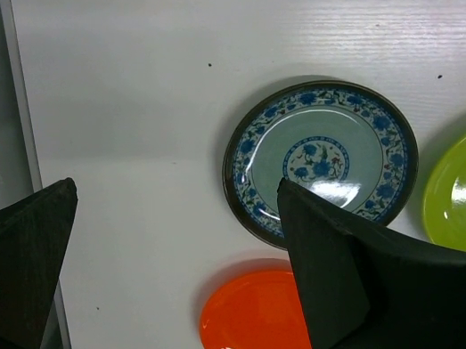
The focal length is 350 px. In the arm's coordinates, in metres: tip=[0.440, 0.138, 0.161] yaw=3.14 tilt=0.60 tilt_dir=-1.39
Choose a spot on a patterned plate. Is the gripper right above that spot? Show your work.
Patterned plate: at (331, 135)
Going straight down, the gripper lands at: (204, 118)
Gap right in the image ≈ 0.102 m
Gap up in the image ≈ -0.012 m
Image right, in the arm's axes = (cos(yaw), sin(yaw)) = (cos(3.14), sin(3.14)) = (-1.000, 0.002)
Image up, in the arm's axes = (-sin(yaw), cos(yaw)) = (-0.002, -1.000)
Move = gap right × image right + gap up × image up = 0.102 × (-1.000, 0.002) + (-0.012) × (-0.002, -1.000) = (-0.102, 0.012) m
Goal = tip + move = (0.440, 0.138) + (-0.102, 0.012) = (0.338, 0.150) m
Length of the move = √((-0.102)² + 0.012²) = 0.103 m
Lined up (within 0.02 m)? 0.103 ≥ 0.02, so no
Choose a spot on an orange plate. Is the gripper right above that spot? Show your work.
Orange plate: at (252, 318)
Going straight down, the gripper lands at: (204, 118)
Gap right in the image ≈ 0.047 m
Gap up in the image ≈ -0.205 m
Image right, in the arm's axes = (cos(yaw), sin(yaw)) = (cos(3.14), sin(3.14)) = (-1.000, 0.002)
Image up, in the arm's axes = (-sin(yaw), cos(yaw)) = (-0.002, -1.000)
Move = gap right × image right + gap up × image up = 0.047 × (-1.000, 0.002) + (-0.205) × (-0.002, -1.000) = (-0.047, 0.205) m
Goal = tip + move = (0.440, 0.138) + (-0.047, 0.205) = (0.393, 0.343) m
Length of the move = √((-0.047)² + 0.205²) = 0.210 m
Lined up (within 0.02 m)? 0.210 ≥ 0.02, so no
